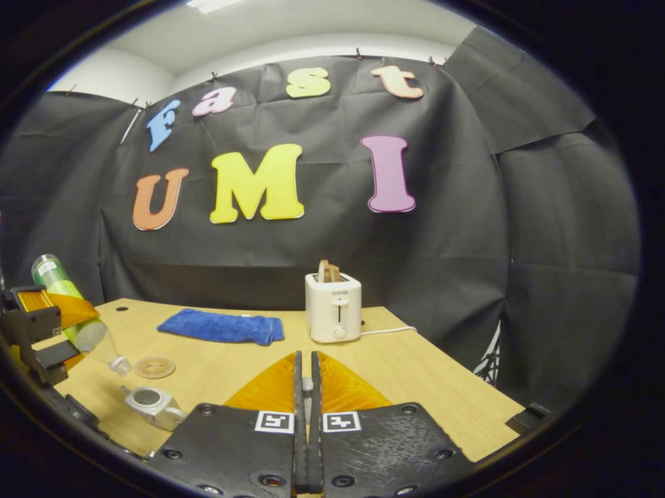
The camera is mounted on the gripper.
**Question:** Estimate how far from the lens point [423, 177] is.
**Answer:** About 699 mm.

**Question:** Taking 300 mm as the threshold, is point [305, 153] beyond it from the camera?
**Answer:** Yes.

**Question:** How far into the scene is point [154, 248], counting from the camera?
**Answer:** About 773 mm.

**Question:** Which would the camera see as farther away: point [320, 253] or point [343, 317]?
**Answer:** Point [320, 253].

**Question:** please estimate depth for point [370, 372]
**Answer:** About 370 mm.

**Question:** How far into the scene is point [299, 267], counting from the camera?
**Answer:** About 761 mm.

